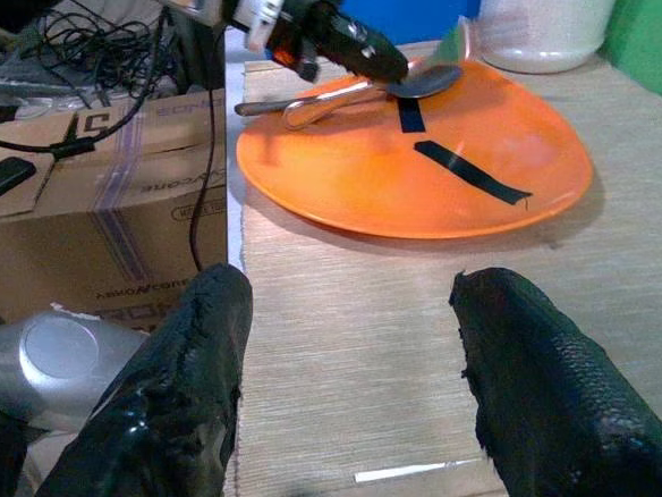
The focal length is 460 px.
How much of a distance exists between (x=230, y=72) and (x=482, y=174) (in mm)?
303

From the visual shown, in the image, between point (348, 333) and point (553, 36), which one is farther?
point (553, 36)

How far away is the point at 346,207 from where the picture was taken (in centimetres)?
28.5

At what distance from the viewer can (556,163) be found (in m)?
0.303

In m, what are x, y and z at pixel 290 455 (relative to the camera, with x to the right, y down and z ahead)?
(-0.017, 0.085, 0.188)

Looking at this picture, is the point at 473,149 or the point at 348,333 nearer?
the point at 348,333

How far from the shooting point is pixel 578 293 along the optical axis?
0.239 m

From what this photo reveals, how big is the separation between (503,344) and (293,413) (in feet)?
0.464

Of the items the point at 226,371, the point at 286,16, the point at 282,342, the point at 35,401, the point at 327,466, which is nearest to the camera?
the point at 226,371

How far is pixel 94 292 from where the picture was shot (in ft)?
2.593

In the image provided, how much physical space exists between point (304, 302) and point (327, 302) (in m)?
0.012

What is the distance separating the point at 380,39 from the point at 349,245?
0.480 feet

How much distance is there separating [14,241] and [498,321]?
2.682 feet

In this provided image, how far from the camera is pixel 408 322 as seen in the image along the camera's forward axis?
23.1 centimetres

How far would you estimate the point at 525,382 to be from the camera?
0.231 ft

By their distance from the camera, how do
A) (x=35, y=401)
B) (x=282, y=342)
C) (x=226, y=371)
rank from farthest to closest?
(x=35, y=401), (x=282, y=342), (x=226, y=371)

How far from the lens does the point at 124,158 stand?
0.781 metres

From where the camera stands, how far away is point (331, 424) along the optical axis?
0.196 metres

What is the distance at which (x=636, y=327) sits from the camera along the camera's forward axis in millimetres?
223

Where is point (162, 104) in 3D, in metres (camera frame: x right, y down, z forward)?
(-0.339, -0.288, 0.912)

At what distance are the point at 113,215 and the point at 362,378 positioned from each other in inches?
23.80

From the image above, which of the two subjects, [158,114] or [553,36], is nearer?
[553,36]

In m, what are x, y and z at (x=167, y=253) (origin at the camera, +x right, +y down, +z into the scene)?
(-0.270, 0.009, 0.748)
